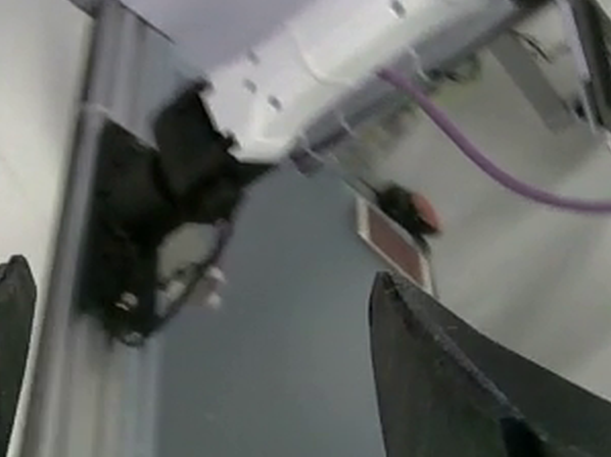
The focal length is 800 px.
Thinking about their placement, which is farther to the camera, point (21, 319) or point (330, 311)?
point (330, 311)

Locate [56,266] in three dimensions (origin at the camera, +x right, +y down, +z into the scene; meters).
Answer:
(-0.181, 0.027, 0.569)

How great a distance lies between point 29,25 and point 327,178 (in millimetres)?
445

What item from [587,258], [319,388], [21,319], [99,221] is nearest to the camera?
[21,319]

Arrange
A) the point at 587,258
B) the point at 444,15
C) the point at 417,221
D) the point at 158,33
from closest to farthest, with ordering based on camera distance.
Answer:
the point at 444,15 < the point at 158,33 < the point at 417,221 < the point at 587,258

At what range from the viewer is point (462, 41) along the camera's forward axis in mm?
852

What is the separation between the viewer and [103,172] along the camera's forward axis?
0.641 m

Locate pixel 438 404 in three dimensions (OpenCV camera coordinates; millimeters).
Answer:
(17, 22, 105)

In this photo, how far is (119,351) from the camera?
57.3 cm

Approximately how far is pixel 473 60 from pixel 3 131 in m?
0.504

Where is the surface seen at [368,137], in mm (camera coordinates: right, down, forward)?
(79, -116, 1024)

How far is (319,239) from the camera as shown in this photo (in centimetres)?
91.0

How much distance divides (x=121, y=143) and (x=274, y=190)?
0.781ft

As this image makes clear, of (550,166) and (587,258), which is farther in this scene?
(587,258)

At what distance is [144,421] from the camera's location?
55.9cm

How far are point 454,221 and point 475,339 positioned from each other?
1183 millimetres

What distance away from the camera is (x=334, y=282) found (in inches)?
34.89

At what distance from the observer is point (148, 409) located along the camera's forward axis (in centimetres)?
56.8

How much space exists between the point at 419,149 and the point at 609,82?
408 mm

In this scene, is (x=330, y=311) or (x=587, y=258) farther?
(x=587, y=258)

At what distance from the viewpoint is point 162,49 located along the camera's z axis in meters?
0.838

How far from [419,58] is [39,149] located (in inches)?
16.97

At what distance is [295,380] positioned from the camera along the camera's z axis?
73.3 centimetres
